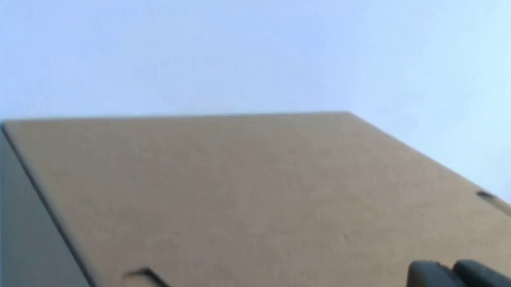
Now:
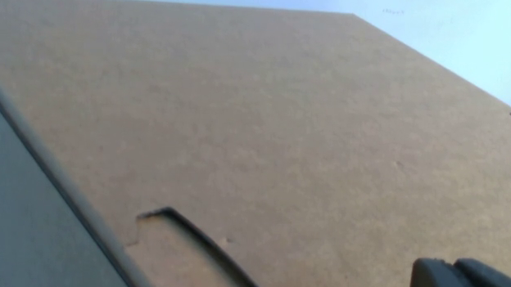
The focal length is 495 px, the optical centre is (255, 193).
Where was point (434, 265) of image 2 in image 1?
on the gripper
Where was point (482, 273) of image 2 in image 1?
on the gripper
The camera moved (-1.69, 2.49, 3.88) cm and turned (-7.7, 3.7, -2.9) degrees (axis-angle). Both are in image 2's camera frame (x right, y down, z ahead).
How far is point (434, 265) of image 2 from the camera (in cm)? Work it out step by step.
In image 1: it moves with the camera, so can't triangulate
Estimated depth ≈ 10.8 cm
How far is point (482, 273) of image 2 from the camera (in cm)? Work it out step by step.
In image 1: it moves with the camera, so can't triangulate
Estimated depth ≈ 10.2 cm
